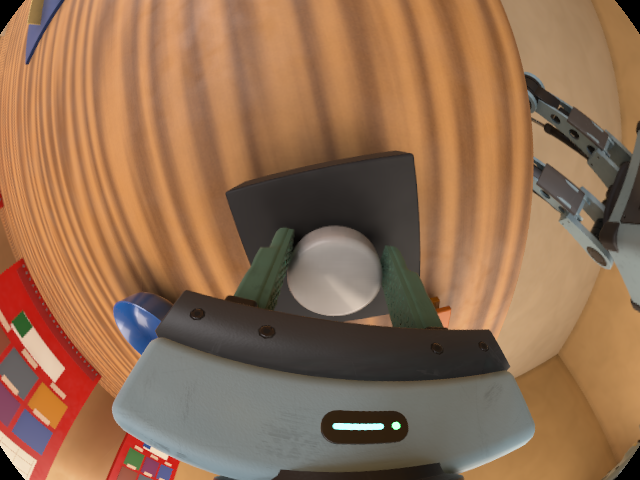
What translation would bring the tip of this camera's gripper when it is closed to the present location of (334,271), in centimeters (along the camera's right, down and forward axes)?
(-0.3, 1.2, -1.8)

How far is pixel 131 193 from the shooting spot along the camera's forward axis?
21.0cm

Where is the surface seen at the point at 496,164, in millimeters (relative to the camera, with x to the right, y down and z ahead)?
(184, -79, 181)

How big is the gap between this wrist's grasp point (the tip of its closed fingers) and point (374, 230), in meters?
0.029

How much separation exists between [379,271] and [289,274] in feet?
0.178

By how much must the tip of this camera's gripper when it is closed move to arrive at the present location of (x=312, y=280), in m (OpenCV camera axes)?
(-0.016, 0.018, -0.015)

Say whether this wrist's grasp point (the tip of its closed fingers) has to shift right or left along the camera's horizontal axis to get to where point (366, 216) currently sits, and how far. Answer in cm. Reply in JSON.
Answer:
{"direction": "right", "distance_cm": 1.9}

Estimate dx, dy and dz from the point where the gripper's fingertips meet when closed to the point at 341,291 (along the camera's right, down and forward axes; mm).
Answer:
(2, 25, -12)

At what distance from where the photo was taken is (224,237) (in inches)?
9.00

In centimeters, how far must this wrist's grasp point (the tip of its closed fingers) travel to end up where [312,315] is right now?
7.1

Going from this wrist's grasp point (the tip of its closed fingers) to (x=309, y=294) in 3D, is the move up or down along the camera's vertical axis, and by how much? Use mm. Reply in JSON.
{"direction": "down", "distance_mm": 28}

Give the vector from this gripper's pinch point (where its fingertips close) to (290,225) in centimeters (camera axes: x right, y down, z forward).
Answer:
(-3.2, -1.7, 0.3)

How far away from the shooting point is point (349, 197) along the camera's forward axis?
146mm

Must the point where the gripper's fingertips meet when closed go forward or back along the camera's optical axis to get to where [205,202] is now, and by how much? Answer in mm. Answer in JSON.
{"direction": "forward", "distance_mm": 61}

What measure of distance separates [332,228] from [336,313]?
0.057 meters

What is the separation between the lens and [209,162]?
7.71 inches

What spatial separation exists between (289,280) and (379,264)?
0.182ft

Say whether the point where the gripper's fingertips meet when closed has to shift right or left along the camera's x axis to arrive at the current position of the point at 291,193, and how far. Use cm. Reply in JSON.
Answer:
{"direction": "left", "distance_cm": 3.0}

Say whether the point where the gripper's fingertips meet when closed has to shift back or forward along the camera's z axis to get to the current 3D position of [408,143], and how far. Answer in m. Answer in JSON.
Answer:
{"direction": "forward", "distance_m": 0.030}

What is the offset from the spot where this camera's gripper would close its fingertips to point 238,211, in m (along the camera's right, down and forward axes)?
(-0.069, -0.027, 0.000)
